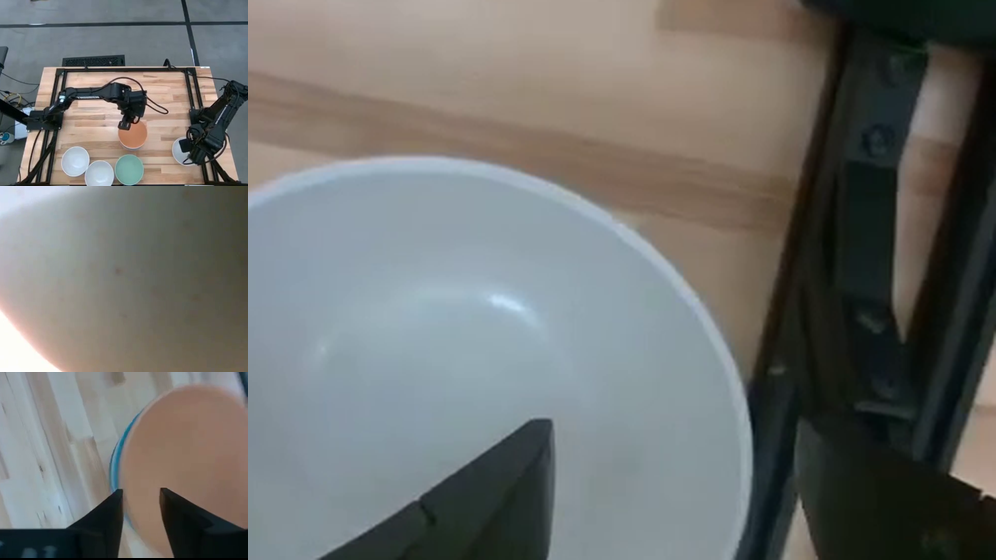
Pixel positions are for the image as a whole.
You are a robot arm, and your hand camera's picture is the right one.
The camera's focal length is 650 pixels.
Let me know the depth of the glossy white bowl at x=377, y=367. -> Approx. 7.7 inches.
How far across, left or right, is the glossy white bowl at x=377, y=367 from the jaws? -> Left by 3.2 inches.
